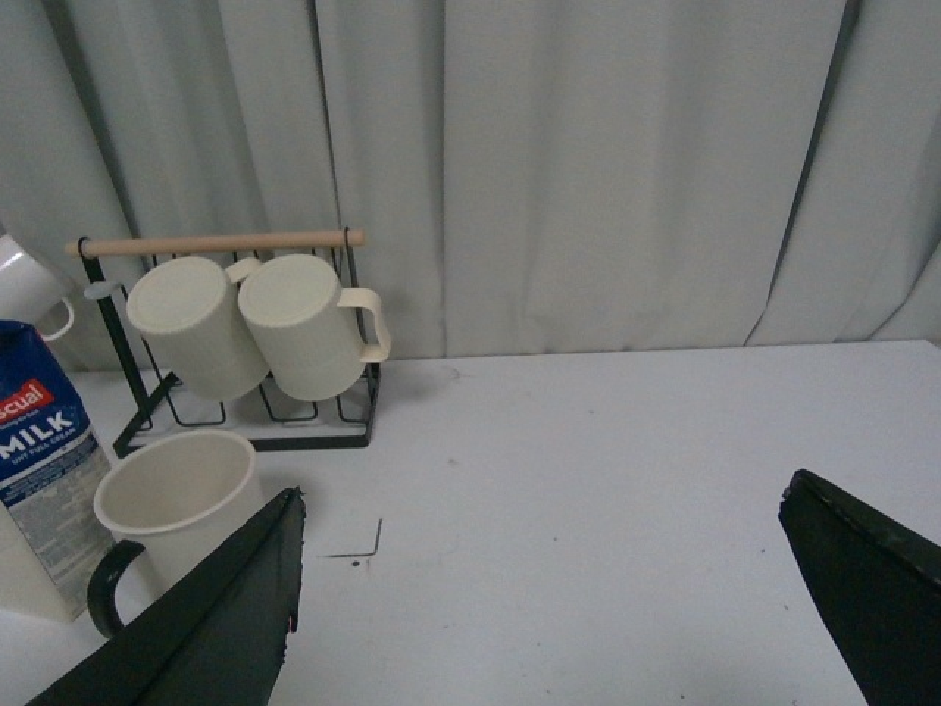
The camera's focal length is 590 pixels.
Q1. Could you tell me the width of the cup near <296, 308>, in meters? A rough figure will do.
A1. 0.09

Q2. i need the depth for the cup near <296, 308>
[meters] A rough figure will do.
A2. 0.42

